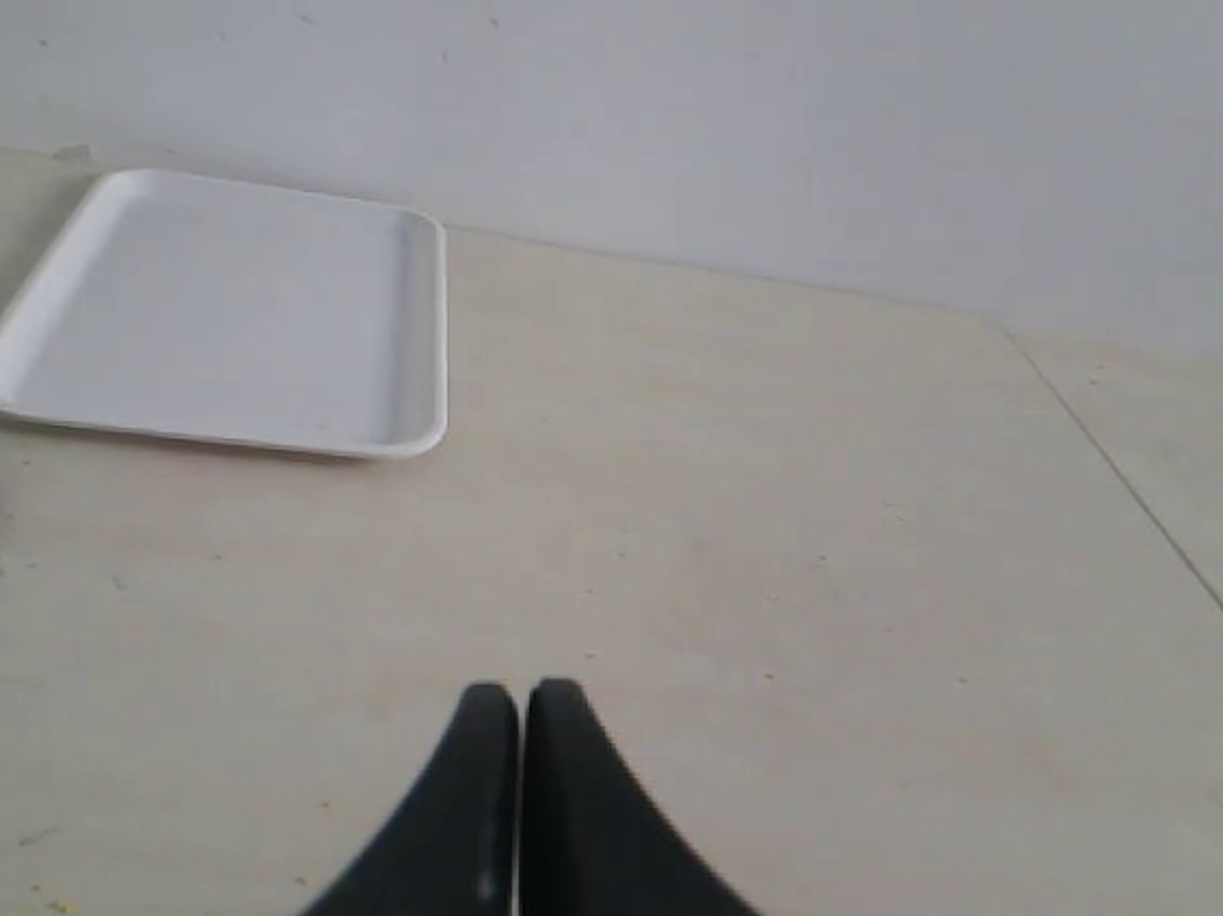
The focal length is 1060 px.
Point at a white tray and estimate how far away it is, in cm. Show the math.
Location: (217, 312)
Opposite edges: (22, 288), (443, 335)
Apparent span = √((443 - 22)² + (335 - 288)²) = 424 px
Actual span ≈ 19.5 cm
Distance from the camera = focal length · actual span / apparent span = 1060 · 19.5 / 424 = 48.8 cm
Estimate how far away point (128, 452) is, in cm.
42.9
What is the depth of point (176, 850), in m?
0.294
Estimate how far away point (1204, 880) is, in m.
0.355
